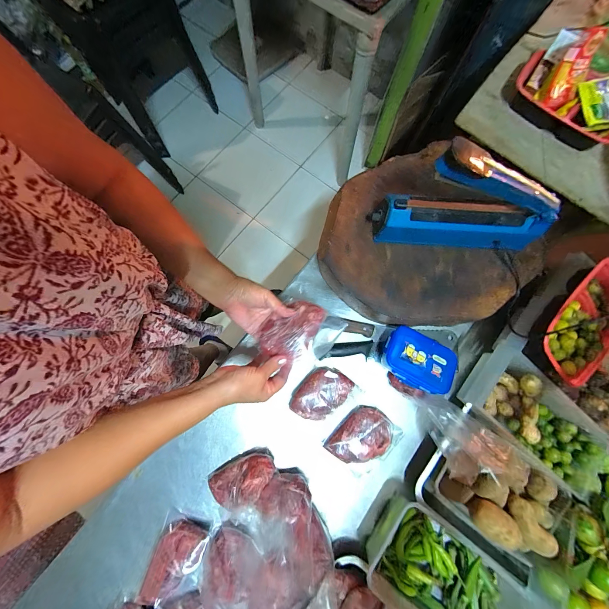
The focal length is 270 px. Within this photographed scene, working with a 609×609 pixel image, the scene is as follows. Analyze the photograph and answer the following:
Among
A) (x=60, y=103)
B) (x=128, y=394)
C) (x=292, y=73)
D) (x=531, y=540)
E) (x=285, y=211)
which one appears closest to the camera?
(x=60, y=103)

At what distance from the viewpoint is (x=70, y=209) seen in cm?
20.5

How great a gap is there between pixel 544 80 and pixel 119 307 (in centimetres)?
82.5

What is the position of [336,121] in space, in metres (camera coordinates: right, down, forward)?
(0.176, -1.006, 1.459)

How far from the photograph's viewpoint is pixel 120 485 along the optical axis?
1.746 ft

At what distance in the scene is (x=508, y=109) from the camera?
1.772 ft

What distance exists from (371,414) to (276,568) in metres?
0.319

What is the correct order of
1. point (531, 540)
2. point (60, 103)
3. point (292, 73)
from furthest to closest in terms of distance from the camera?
point (292, 73) > point (531, 540) > point (60, 103)

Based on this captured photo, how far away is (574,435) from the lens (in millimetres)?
525

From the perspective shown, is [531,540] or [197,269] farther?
[531,540]

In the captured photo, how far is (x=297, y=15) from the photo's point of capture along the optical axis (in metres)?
1.338

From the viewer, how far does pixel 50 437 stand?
222mm

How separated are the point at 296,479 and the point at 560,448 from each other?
52.1 centimetres

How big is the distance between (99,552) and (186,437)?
24.9 cm

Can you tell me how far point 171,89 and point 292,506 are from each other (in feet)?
6.397

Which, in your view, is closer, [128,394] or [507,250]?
[128,394]

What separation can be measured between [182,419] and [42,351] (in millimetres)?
187

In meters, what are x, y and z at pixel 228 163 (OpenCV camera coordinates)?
(-0.417, -0.775, 1.463)

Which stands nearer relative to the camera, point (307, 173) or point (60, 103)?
point (60, 103)

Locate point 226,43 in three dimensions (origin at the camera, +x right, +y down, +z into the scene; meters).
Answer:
(-0.466, -1.559, 1.588)

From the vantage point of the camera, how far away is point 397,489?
537 mm

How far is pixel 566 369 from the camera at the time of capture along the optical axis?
1.501 feet

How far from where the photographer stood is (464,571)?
0.480m
